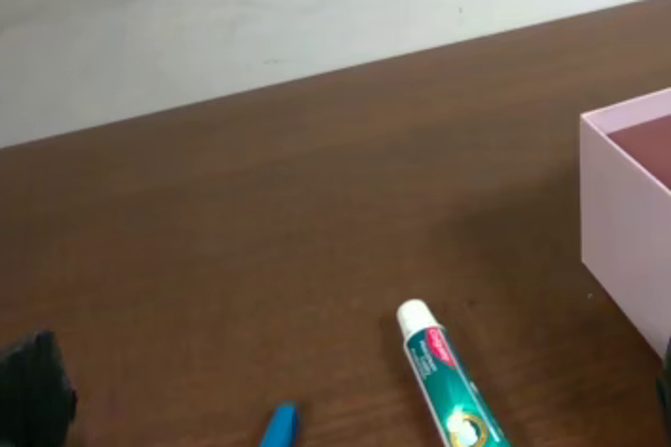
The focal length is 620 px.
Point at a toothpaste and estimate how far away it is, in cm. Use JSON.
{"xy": [425, 334], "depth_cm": 28.5}
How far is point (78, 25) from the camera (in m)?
0.558
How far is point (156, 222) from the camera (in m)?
0.446
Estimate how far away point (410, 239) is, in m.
0.377
